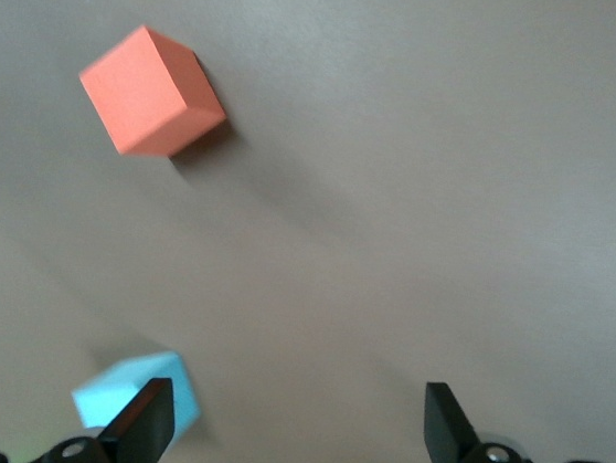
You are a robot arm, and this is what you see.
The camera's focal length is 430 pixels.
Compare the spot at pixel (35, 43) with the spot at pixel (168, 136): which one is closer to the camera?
spot at pixel (168, 136)

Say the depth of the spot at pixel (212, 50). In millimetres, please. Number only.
334

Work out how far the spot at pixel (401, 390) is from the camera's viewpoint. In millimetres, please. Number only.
331

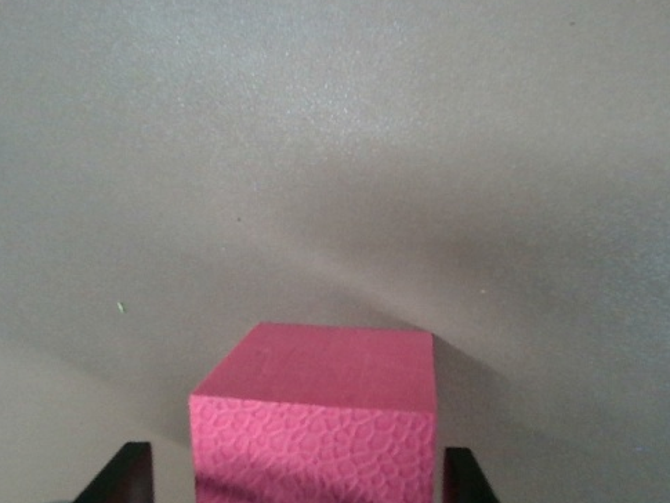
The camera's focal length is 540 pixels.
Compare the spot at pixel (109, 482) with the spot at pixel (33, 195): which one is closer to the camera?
spot at pixel (109, 482)

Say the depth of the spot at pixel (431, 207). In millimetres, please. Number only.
169

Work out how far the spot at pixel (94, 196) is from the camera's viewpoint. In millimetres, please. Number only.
187

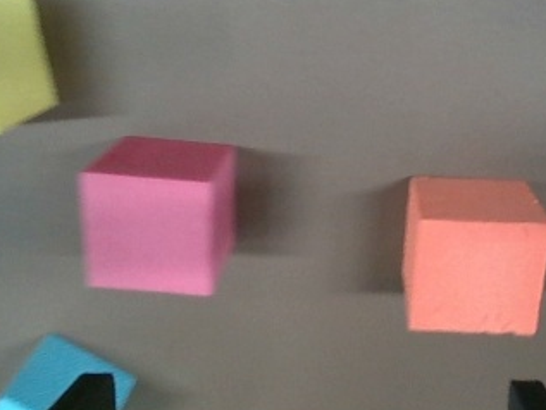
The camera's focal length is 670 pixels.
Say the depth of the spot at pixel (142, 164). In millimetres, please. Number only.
331

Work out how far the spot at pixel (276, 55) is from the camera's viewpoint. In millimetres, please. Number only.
341

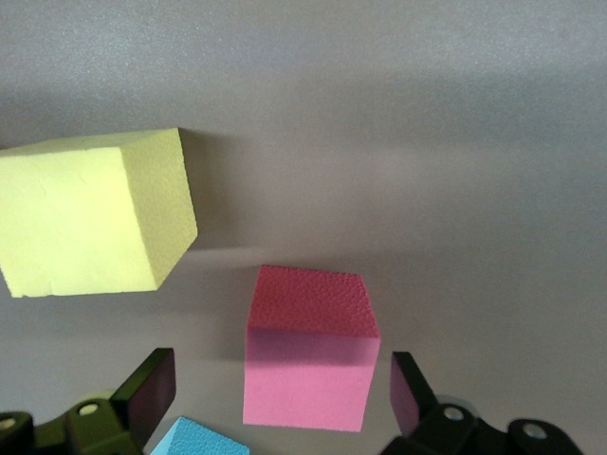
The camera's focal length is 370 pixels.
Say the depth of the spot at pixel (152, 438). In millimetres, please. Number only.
270

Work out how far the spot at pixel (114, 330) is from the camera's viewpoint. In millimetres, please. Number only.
234

